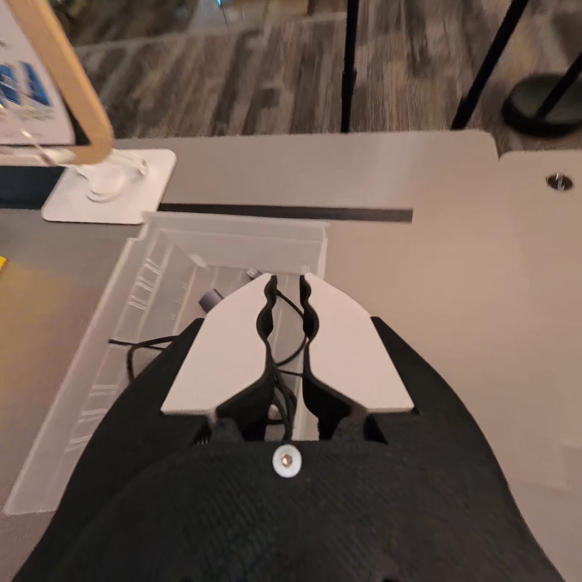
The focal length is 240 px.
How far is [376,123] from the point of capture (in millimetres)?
1398

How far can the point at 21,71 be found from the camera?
226 millimetres

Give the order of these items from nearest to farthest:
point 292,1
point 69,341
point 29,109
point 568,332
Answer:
point 29,109, point 568,332, point 69,341, point 292,1

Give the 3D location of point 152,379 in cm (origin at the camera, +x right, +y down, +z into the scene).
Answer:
(-4.1, 2.6, 7.2)

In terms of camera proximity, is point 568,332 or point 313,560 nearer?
point 313,560

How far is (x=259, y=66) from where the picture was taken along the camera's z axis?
69.82 inches

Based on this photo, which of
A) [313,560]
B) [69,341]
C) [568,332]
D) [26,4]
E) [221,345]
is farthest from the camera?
[69,341]

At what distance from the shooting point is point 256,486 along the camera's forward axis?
0.047m

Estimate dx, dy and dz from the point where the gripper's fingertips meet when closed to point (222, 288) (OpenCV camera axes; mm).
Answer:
(-94, 3, 197)

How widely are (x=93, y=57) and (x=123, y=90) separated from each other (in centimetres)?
77.7

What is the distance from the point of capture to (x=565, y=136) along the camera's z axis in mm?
1193

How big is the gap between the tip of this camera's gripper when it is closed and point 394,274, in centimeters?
22.1

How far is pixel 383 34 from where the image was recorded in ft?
5.586

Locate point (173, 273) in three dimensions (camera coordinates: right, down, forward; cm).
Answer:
(-15.5, -2.3, 32.3)

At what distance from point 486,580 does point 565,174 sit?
0.556 m

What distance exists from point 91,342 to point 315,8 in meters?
2.918

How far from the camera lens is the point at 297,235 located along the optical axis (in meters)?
0.255

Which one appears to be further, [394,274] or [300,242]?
[394,274]

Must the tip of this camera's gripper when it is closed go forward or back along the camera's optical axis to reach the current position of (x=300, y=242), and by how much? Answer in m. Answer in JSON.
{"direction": "forward", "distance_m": 0.118}

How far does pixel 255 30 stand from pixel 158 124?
1.177 meters

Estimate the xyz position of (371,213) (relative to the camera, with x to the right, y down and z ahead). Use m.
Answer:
(0.118, -0.113, 0.356)

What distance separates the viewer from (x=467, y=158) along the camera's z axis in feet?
1.209

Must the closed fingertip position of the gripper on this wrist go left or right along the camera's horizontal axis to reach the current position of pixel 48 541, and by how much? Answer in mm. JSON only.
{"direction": "left", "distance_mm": 42}

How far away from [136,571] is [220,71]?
2495mm

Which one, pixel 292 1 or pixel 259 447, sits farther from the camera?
pixel 292 1

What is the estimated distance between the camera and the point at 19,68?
8.85 inches

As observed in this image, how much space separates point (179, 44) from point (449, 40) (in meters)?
2.076
